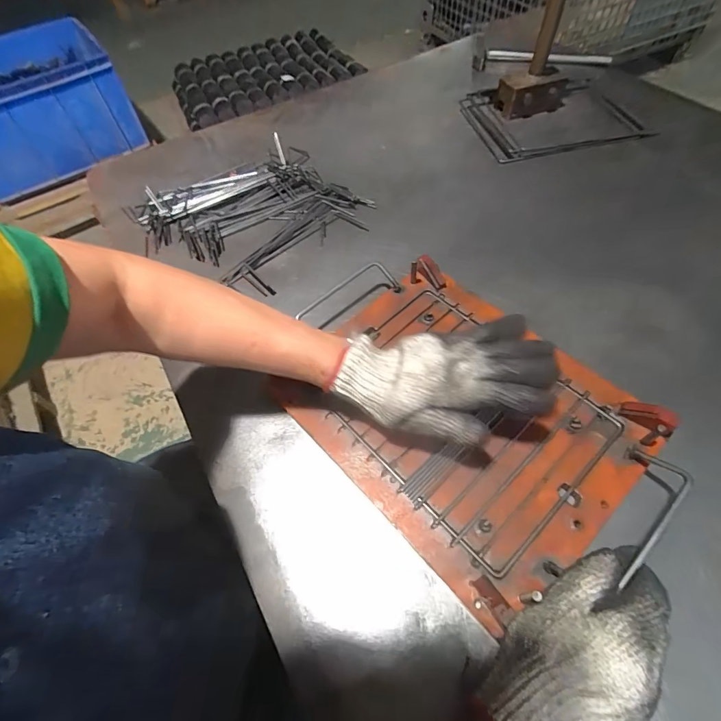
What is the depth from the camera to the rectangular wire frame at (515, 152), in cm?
69.4
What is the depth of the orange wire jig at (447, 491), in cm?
40.1
